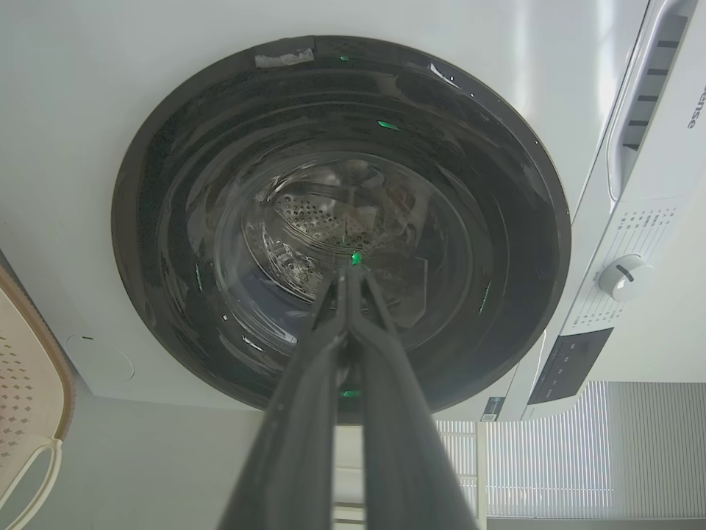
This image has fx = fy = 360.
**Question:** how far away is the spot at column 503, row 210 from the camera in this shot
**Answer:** 359 millimeters.

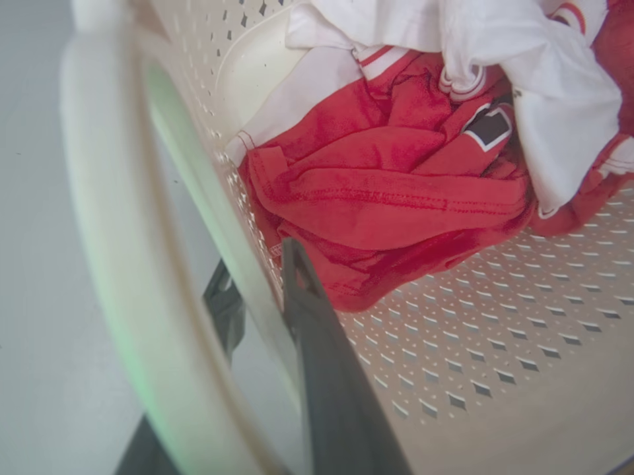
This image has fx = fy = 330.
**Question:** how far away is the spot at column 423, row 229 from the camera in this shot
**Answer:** 183 millimeters.

